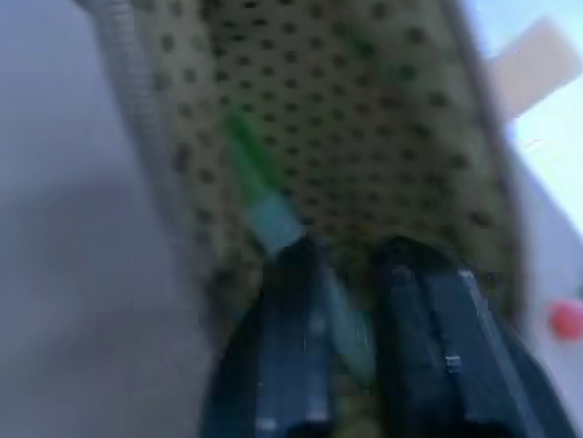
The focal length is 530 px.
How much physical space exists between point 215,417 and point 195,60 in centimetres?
6.7

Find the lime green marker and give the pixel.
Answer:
[252, 158]

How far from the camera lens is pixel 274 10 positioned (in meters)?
0.13

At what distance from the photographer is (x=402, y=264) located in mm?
82

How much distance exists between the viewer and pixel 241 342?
0.07 meters

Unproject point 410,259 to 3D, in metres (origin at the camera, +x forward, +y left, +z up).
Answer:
(0.083, -0.019, -0.006)

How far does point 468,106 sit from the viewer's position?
0.09 meters

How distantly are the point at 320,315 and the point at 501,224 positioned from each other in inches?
1.59

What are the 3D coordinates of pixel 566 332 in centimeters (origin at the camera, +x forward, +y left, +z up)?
(39.5, -20.9, -8.7)

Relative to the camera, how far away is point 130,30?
3.05 inches

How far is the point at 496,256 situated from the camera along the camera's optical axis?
0.300 feet

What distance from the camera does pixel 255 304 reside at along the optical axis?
74mm

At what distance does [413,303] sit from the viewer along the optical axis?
0.234ft

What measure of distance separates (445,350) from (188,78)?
6.5cm
